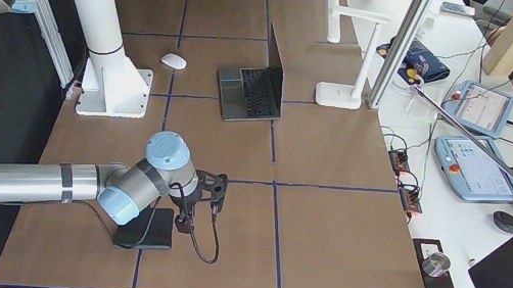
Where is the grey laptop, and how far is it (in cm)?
(257, 92), 149.5 cm
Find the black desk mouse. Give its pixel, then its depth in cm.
(505, 222), 124.9 cm
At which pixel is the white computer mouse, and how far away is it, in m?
(176, 61), 1.571 m
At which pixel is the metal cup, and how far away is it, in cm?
(437, 264), 109.2 cm
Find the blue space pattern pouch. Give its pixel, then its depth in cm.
(419, 64), 171.9 cm
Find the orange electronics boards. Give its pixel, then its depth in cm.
(410, 195), 129.0 cm
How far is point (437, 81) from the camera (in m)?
1.702
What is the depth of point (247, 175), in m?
1.260
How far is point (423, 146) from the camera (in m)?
1.471
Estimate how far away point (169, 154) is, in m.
0.683
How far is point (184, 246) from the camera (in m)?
1.109
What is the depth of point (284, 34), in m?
1.730
